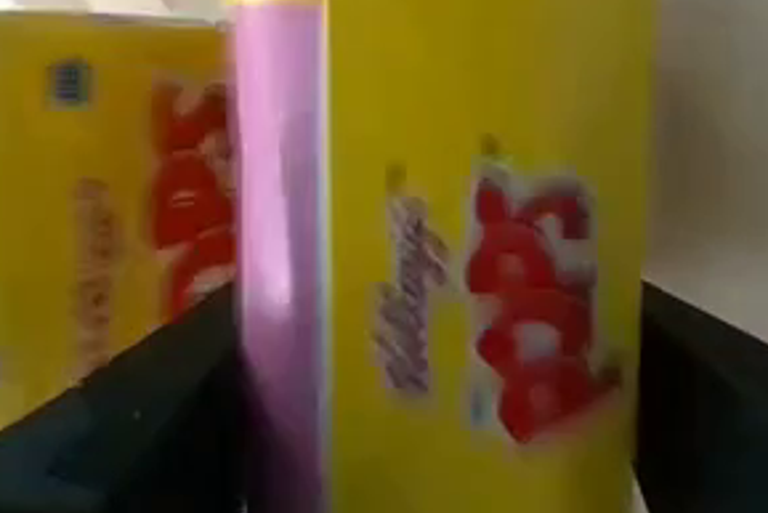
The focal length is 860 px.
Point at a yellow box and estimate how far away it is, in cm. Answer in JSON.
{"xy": [445, 30], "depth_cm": 7.5}
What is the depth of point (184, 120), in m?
0.132
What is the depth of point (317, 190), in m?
0.078
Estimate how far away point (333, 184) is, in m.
0.077
